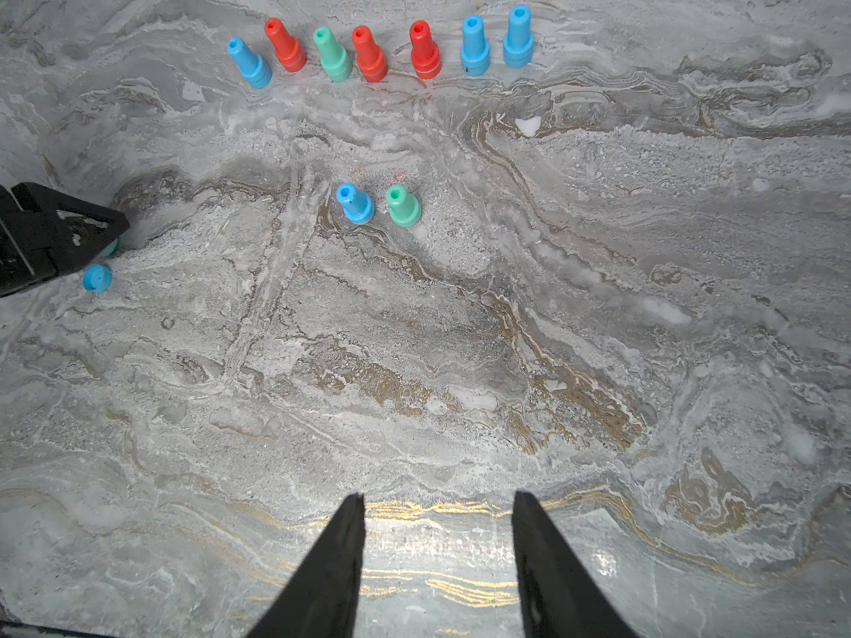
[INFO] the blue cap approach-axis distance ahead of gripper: 0.267 m
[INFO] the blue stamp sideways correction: left 0.073 m
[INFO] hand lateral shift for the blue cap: left 0.345 m
